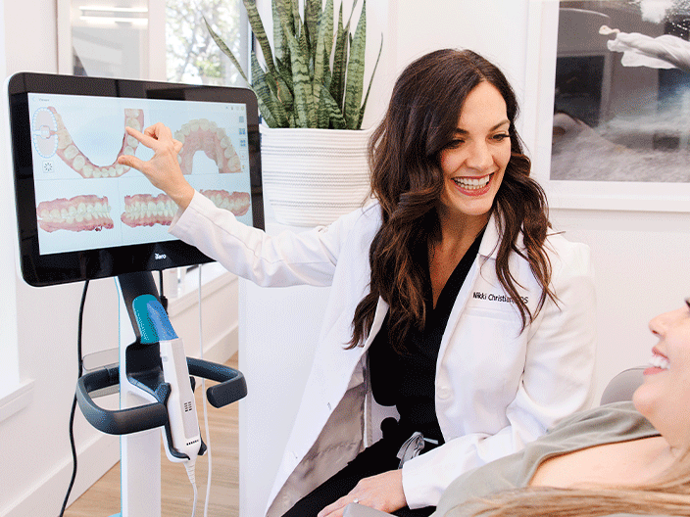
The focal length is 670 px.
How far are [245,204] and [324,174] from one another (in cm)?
36

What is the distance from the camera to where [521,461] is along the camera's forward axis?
1087mm

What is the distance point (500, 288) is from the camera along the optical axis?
1.45m

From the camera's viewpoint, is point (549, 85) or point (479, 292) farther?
point (549, 85)

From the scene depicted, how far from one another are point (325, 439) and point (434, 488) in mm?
360

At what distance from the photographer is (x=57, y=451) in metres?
2.45

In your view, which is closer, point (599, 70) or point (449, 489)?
point (449, 489)

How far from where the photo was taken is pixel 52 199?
1.23 m

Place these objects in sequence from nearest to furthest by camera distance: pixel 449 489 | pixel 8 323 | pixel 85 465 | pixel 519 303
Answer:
pixel 449 489, pixel 519 303, pixel 8 323, pixel 85 465

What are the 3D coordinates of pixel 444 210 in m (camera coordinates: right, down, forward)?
(0.24, -0.12, 1.59)

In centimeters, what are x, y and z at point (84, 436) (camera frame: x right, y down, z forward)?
(-104, 71, 266)

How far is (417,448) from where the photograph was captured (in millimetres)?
1552

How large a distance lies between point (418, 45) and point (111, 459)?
2.12 metres

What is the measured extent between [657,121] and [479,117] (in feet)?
3.86

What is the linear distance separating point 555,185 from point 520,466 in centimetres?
152

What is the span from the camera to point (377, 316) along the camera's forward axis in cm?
155

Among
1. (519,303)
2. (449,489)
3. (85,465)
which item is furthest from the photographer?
(85,465)

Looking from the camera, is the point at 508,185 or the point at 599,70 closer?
the point at 508,185

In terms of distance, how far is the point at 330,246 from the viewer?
1699 millimetres

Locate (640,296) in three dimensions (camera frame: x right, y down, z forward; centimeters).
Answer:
(104, 13, 242)

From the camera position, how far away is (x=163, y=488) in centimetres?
267

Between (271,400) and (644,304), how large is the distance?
136 centimetres

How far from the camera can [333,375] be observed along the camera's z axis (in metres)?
1.61
